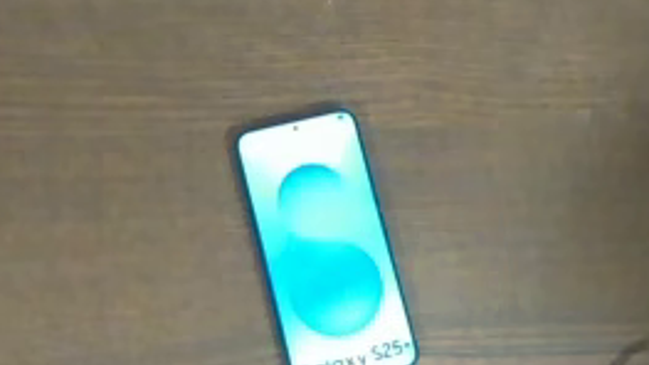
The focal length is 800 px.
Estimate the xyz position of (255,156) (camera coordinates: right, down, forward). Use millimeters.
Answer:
(-41, -16, 481)

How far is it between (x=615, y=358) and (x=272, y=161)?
0.816 feet

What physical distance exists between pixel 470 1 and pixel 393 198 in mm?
145

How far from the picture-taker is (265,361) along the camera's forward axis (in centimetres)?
47.3

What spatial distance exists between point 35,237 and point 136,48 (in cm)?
12.7

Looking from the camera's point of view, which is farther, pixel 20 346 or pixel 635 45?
pixel 635 45

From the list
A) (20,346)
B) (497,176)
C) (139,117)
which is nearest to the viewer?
(20,346)

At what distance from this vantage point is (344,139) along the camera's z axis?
0.490 meters

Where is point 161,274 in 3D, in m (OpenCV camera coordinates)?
(-0.094, 0.053, 0.470)

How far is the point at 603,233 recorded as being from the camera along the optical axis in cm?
52.0

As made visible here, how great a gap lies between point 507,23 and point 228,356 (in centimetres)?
27.9

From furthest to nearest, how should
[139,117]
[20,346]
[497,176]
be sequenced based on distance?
[497,176] → [139,117] → [20,346]

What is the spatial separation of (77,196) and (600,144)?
1.096ft

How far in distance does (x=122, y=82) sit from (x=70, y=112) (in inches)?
1.37

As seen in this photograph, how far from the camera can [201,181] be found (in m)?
0.482

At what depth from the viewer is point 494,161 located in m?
0.515

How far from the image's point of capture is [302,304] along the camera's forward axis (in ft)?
1.549

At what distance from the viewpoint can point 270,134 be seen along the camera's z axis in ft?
1.587

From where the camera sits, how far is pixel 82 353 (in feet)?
1.500

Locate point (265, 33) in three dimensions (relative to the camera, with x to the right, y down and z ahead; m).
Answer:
(-0.037, -0.095, 0.503)

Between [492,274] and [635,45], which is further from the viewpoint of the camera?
[635,45]

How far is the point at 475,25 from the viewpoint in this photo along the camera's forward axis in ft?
1.729

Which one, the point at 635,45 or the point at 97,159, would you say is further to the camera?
the point at 635,45
